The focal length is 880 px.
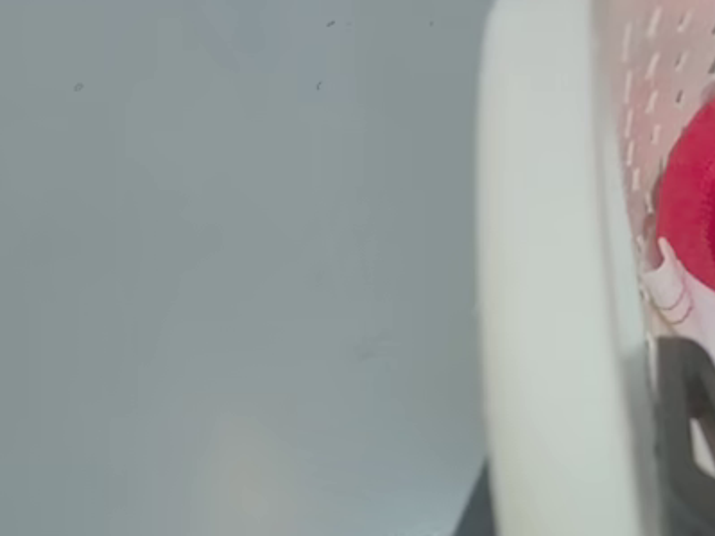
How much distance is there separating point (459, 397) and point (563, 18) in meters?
0.171

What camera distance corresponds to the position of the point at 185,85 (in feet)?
0.898

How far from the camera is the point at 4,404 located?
266 millimetres

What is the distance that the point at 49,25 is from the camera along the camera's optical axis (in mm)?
283

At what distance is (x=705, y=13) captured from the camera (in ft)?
0.528

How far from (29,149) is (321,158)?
7.7 cm

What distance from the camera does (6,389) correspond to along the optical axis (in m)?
0.267

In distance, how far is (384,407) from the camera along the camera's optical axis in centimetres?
24.9

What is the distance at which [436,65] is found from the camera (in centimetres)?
26.0

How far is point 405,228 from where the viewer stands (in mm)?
255

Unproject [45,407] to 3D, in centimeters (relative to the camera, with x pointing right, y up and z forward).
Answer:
(-7.8, -3.7, 26.5)

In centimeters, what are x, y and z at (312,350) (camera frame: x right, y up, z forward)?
(-1.1, -2.2, 25.6)

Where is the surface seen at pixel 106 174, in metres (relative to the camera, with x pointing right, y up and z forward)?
(-0.065, 0.025, 0.273)

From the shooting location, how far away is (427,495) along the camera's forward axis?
244mm
